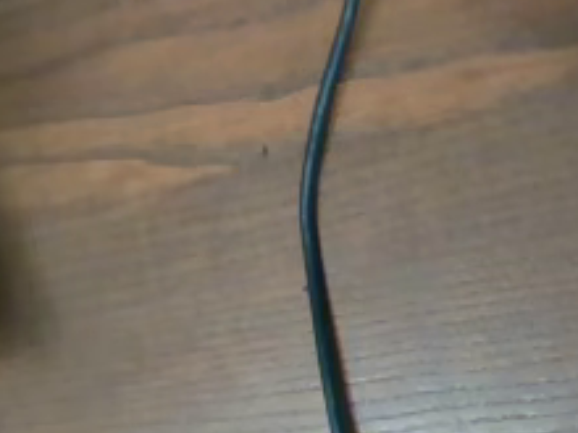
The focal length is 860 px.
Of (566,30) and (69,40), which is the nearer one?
(566,30)

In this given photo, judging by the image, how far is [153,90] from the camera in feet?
0.98

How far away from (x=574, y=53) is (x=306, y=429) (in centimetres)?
14.0

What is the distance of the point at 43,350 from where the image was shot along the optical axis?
1.024ft

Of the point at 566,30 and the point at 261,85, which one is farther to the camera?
the point at 261,85

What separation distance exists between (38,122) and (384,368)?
156mm

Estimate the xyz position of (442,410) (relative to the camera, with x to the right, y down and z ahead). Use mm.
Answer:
(47, 60, 258)

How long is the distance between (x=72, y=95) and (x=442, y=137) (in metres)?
0.14

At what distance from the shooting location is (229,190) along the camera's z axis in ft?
0.94

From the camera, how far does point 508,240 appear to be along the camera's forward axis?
254 millimetres

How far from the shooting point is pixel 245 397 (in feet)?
0.93

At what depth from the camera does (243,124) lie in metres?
0.29

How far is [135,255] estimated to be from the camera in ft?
0.98

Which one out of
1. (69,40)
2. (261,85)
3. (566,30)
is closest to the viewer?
(566,30)

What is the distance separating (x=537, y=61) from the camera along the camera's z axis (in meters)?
0.25

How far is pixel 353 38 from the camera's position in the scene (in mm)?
274

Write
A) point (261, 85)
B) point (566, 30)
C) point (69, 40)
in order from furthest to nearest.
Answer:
point (69, 40)
point (261, 85)
point (566, 30)

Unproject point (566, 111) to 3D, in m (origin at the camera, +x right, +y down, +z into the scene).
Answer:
(0.079, -0.030, 0.250)

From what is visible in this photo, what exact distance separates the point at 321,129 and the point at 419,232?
45 mm

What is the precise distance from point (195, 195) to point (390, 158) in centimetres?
6.8

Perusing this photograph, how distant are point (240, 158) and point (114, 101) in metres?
0.05

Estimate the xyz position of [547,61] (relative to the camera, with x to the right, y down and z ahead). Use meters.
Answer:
(0.074, -0.044, 0.252)
